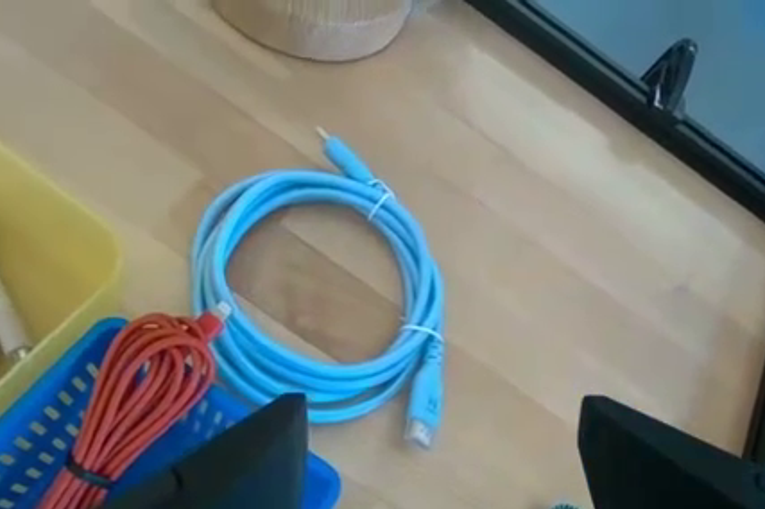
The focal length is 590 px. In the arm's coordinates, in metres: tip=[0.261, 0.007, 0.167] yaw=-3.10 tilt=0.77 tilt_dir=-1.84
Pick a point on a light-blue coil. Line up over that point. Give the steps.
Light-blue coil: pixel (318, 294)
Spot straight below the gripper: (327, 484)
Offset right in the image ≈ 0.000 m
Offset up in the image ≈ 0.104 m
Image right, in the arm's axes = (cos(yaw), sin(yaw)) = (cos(-3.10), sin(-3.10)) = (-0.999, -0.042)
Image up, in the arm's axes = (-sin(yaw), cos(yaw)) = (0.042, -0.999)
Move = offset right × image right + offset up × image up = 0.000 × (-0.999, -0.042) + 0.104 × (0.042, -0.999) = (0.004, -0.104) m
Goal = tip + move = (0.261, 0.007) + (0.004, -0.104) = (0.265, -0.097) m
Length of the move = √(0.004² + (-0.104)²) = 0.104 m
Lined up before moving (within 0.02 m)? 0.104 ≥ 0.02, so no
